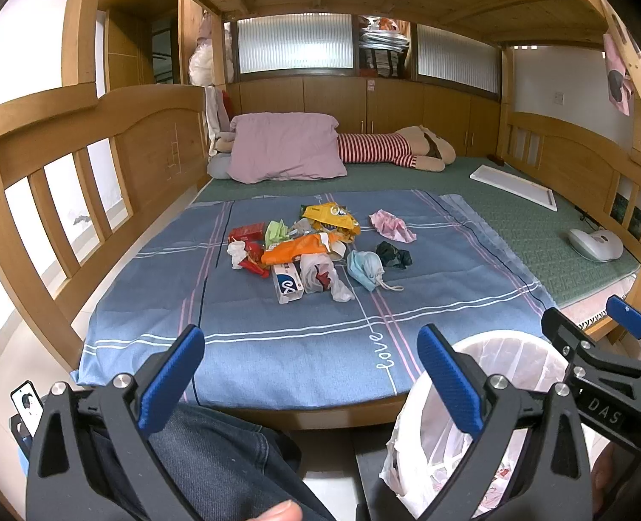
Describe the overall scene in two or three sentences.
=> A wooden bunk bed has a blue sheet spread over a green mat, with a pile of crumpled wrappers and tissues in the middle. A pink pillow and a stuffed toy lie at the back in front of wooden cabinets. In the foreground are two black grippers with blue pads and a white bin lined with a plastic bag.
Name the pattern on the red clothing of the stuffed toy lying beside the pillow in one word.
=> Striped
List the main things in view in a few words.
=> Wooden bunk bed, pillow, stuffed toy, bedding, crumpled wrappers, lined trash bin, cabinets, phone, grippers
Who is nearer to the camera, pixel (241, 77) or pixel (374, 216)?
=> Pixel (374, 216)
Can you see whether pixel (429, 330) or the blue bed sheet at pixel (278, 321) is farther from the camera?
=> The blue bed sheet at pixel (278, 321)
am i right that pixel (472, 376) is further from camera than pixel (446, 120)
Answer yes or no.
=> No
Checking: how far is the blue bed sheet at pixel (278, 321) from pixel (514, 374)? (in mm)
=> About 393 mm
